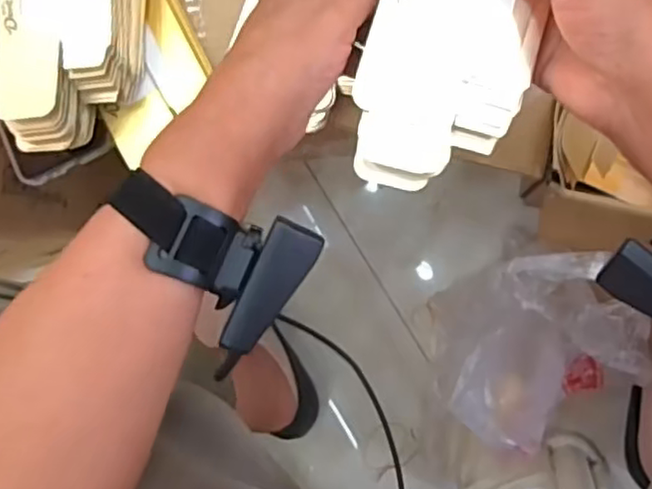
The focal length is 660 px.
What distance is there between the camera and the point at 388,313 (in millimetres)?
784

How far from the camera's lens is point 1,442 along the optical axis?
10.87 inches

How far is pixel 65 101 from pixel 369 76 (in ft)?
0.740

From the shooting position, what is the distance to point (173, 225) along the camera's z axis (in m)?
0.309

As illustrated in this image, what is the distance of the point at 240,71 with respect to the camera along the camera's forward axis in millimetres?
317

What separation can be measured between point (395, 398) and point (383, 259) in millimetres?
161

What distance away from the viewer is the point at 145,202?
0.312 meters

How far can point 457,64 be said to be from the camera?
33.6 cm

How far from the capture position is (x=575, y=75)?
317mm

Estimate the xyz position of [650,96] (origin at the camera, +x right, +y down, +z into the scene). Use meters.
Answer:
(0.149, -0.068, 0.278)

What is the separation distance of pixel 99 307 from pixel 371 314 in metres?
0.518

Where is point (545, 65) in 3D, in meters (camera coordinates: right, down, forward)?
(0.123, -0.100, 0.343)

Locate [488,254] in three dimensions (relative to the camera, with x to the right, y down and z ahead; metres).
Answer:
(0.193, 0.008, 0.747)

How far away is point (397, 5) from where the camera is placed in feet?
1.104

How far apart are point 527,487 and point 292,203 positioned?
0.414m

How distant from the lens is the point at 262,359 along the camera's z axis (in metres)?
0.660
